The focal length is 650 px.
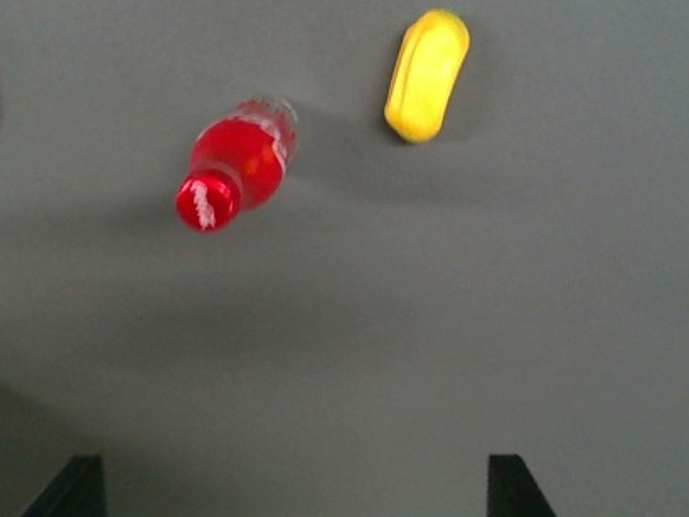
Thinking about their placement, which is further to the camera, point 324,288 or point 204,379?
point 204,379

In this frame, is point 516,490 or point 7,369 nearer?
point 516,490

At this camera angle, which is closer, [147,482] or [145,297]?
[145,297]

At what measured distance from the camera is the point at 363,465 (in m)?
0.558

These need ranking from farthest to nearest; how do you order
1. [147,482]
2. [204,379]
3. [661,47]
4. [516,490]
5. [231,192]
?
1. [147,482]
2. [204,379]
3. [661,47]
4. [231,192]
5. [516,490]

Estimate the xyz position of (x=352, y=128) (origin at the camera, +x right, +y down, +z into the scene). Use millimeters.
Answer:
(6, -91, 455)

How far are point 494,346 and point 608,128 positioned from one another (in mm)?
183

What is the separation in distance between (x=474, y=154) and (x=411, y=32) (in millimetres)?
101

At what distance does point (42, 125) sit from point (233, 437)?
29.1 cm

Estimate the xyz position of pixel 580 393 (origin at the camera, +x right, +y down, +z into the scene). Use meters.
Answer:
(0.189, 0.108, 0.527)

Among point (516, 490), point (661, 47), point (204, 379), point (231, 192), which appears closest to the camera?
point (516, 490)

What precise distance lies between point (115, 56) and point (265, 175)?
0.181 metres

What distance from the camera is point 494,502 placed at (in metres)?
0.144

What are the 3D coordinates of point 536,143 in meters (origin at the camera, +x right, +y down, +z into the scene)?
(0.134, -0.080, 0.455)

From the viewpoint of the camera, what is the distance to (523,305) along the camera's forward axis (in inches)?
19.72

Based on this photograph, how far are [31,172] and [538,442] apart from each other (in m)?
0.454

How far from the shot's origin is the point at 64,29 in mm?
434

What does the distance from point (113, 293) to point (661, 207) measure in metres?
0.416

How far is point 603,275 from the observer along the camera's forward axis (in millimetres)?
490

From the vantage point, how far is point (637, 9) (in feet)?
1.386

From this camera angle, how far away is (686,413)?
1.747 ft

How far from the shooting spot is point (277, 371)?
52.7 cm

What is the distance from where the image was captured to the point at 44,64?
44.3 cm
